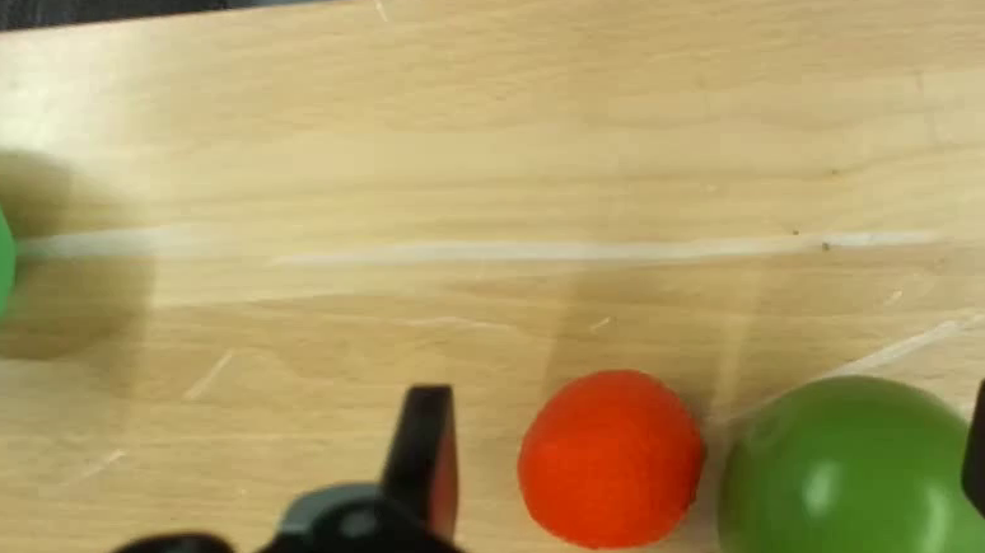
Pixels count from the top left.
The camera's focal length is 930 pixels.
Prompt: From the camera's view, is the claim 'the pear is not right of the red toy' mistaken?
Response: Yes.

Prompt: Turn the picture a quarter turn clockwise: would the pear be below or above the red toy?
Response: Below.

